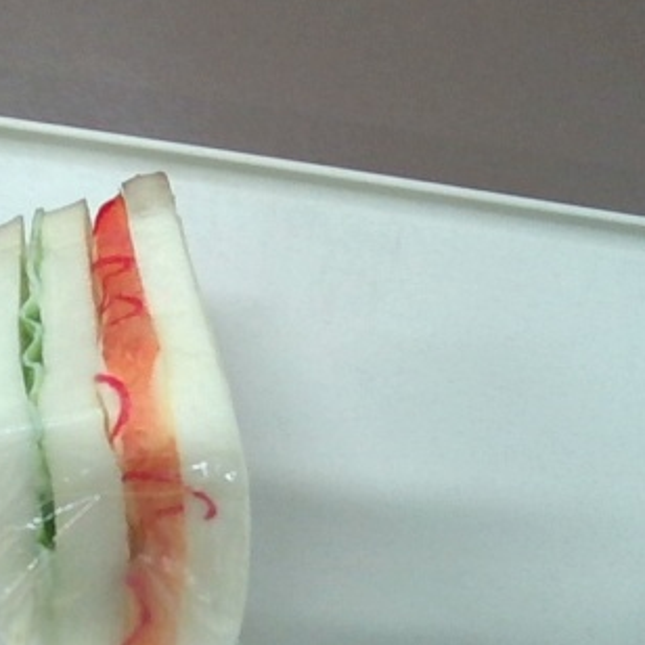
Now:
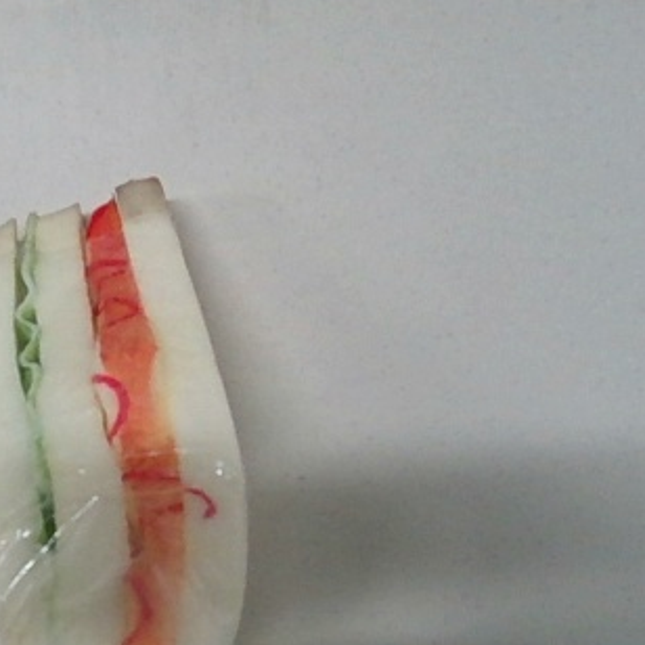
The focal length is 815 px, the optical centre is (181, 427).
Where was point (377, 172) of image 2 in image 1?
[442, 372]
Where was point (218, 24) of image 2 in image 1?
[367, 247]
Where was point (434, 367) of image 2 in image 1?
[443, 507]
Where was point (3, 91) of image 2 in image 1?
[213, 252]
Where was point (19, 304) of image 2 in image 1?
moved
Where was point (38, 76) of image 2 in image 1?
[240, 248]
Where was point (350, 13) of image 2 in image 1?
[453, 264]
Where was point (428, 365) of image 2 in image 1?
[439, 504]
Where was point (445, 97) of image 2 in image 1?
[498, 335]
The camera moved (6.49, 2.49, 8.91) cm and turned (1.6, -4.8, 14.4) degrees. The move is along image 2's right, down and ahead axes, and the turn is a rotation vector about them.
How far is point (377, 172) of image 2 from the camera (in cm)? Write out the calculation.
In image 1: (442, 372)
Lens distortion: small
With the camera's turn undone = (442, 372) rotated by (-1.6, 4.8, -14.4) degrees = (498, 320)
Shift in y = 320 − 172 = 148 px
Pixels from centre = 320 − 427 = -107 px
Depth = (focal length × move down − pixels from centre × move ahead) / shift = (815 × 2.49 − (-107) × 8.91) / 148 = (2029.35 − (-953.37)) / 148 = 2982.72 / 148 = 20.2 cm
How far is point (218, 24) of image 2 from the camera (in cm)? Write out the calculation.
In image 1: (367, 247)
Lens distortion: small
With the camera's turn undone = (367, 247) rotated by (-1.6, 4.8, -14.4) degrees = (389, 217)
Shift in y = 217 − 24 = 193 px
Pixels from centre = 217 − 427 = -210 px
Depth = (focal length × move down − pixels from centre × move ahead) / shift = (815 × 2.49 − (-210) × 8.91) / 193 = (2029.35 − (-1871.1)) / 193 = 3900.45 / 193 = 20.2 cm
